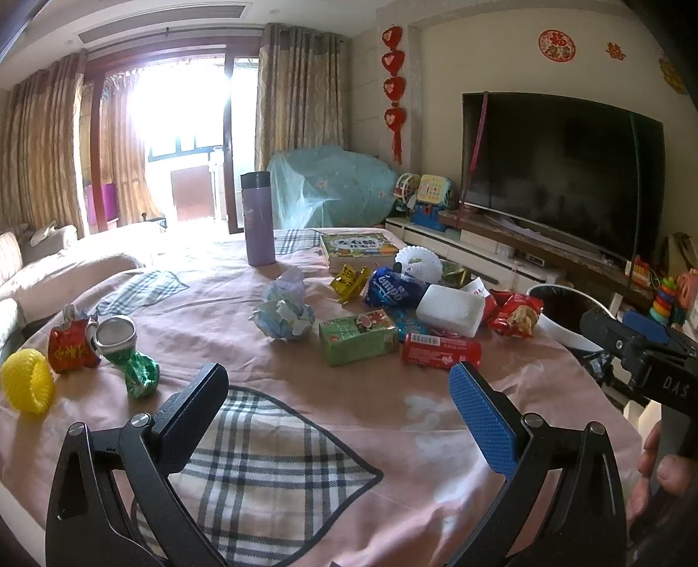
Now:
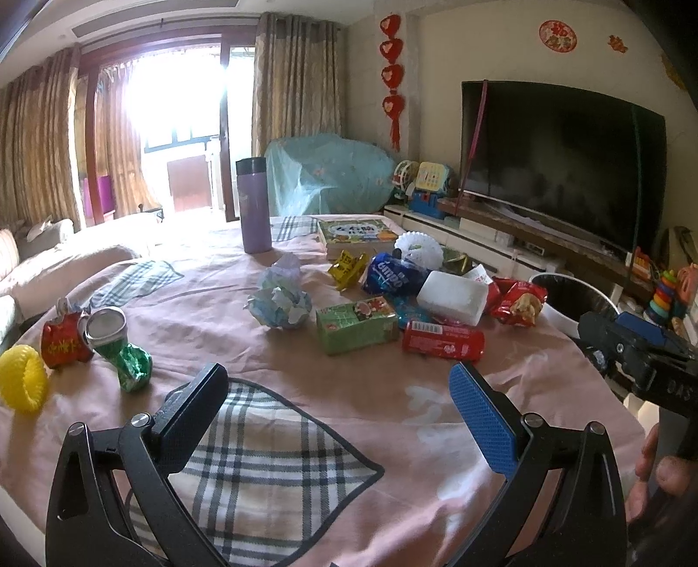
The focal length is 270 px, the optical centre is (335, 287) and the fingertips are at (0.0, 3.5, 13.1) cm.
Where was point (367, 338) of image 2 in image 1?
[368, 350]
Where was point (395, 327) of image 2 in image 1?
[395, 339]
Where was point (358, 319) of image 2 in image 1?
[360, 332]
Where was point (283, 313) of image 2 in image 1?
[287, 325]
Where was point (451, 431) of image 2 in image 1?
[448, 437]
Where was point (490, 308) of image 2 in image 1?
[487, 320]
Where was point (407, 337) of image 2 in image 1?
[406, 349]
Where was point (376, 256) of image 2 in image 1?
[377, 270]
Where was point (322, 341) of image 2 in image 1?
[325, 352]
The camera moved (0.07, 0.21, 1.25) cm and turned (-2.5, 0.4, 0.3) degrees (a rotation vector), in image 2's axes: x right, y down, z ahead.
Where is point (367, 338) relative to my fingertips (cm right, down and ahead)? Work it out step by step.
Same point in image 1: (368, 350)
Lens distortion: small
With the camera's turn undone = (368, 350) rotated by (2.5, -0.4, -0.3) degrees = (366, 337)
Shift in x = 366 - 367 = -1 px, too small to triangulate
Depth by eye: about 28.5 cm
Right of the camera = (x - centre x) * depth / focal length = (367 - 335) * 28.5 / 270 = 3.4 cm
Down from the camera = (y - centre y) * depth / focal length = (338 - 287) * 28.5 / 270 = 5.4 cm
Offset = (right, down, depth) - fingertips = (3.4, 5.4, 28.5) - (0.0, 3.5, 13.1) = (3.4, 1.9, 15.4) cm
If I closed now, would that point be between the fingertips? no
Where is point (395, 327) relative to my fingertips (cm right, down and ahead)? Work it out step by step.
Same point in image 1: (395, 339)
Lens distortion: small
With the camera's turn undone = (395, 339) rotated by (2.5, -0.4, -0.3) degrees = (393, 327)
Shift in x = 393 - 395 = -2 px, too small to triangulate
Depth by eye: about 29.0 cm
Right of the camera: about 6.6 cm
Down from the camera: about 4.4 cm
Offset = (right, down, depth) - fingertips = (6.6, 4.4, 29.0) - (0.0, 3.5, 13.1) = (6.6, 0.9, 15.9) cm
If I closed now, would that point be between the fingertips? no
